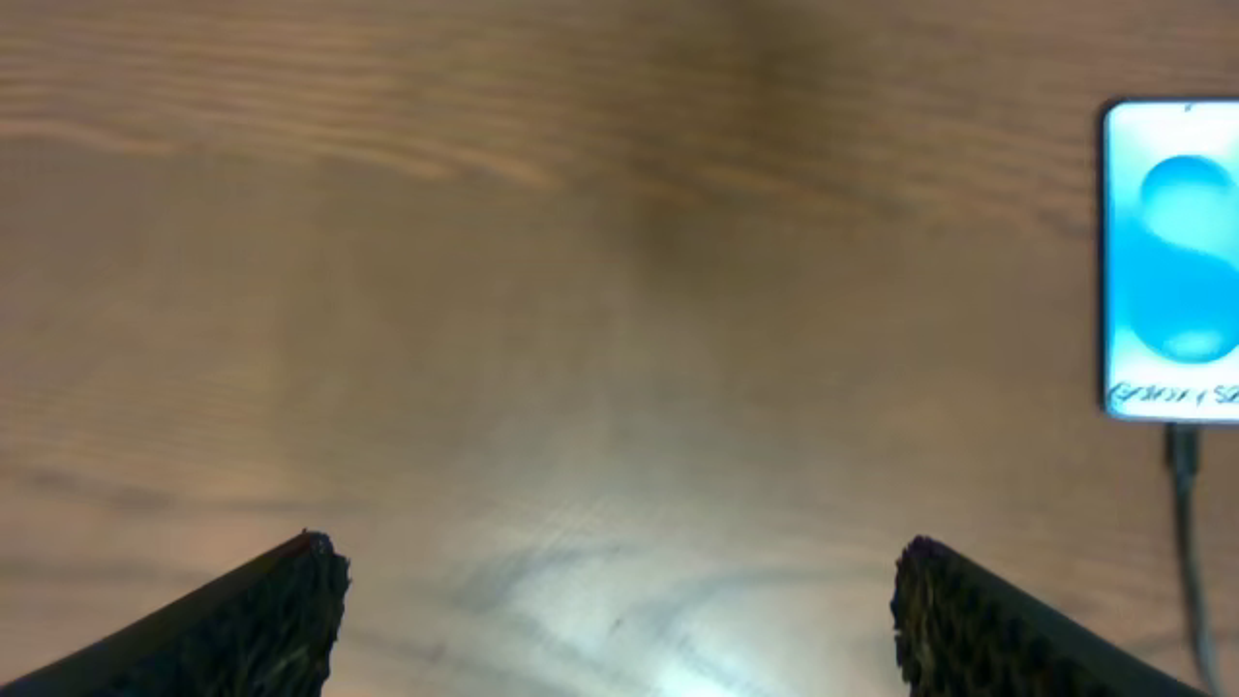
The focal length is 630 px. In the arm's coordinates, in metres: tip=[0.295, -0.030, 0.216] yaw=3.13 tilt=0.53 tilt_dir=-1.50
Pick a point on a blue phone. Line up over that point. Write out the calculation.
Blue phone: at (1168, 138)
Spot straight below the gripper: (644, 448)
Error right in the image ≈ 0.255 m
Error up in the image ≈ 0.154 m
Image right, in the arm's axes = (cos(yaw), sin(yaw)) = (cos(3.13), sin(3.13)) = (-1.000, 0.012)
Image up, in the arm's axes = (-sin(yaw), cos(yaw)) = (-0.012, -1.000)
Move = error right × image right + error up × image up = 0.255 × (-1.000, 0.012) + 0.154 × (-0.012, -1.000) = (-0.257, -0.151) m
Target = tip + move = (0.295, -0.030) + (-0.257, -0.151) = (0.038, -0.181) m
Distance to move = √((-0.257)² + (-0.151)²) = 0.298 m
Lined up before moving (within 0.02 m)? 0.298 ≥ 0.02, so no
